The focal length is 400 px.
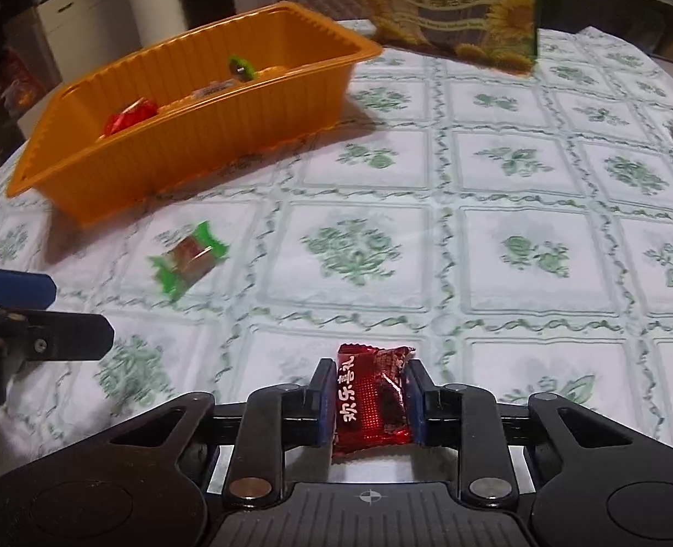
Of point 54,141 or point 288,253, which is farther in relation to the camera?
point 54,141

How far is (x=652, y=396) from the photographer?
142 millimetres

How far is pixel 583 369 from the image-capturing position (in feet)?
0.522

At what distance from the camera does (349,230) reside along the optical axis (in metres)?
0.231

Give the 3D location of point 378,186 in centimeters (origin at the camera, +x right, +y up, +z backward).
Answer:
(2.6, 5.5, -25.2)

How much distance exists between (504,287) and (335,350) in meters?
0.089

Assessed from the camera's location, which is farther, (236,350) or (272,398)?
(236,350)

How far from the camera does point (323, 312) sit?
0.199 meters

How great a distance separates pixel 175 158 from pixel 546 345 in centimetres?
25.3

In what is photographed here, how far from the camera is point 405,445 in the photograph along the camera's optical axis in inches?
5.68

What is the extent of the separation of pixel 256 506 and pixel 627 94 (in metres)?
0.463

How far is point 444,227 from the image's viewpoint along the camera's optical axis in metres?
0.223

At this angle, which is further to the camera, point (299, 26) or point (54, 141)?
point (299, 26)

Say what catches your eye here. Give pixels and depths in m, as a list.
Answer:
- green-wrapped candy (189, 261): 0.215 m
- red-wrapped candy (373, 399): 0.137 m
- orange tray (239, 123): 0.260 m

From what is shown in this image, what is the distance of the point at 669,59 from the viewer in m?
0.714

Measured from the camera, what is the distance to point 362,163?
0.269 m

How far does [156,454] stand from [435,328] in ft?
0.475

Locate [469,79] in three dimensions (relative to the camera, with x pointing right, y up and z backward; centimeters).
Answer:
(12.1, 18.2, -33.9)
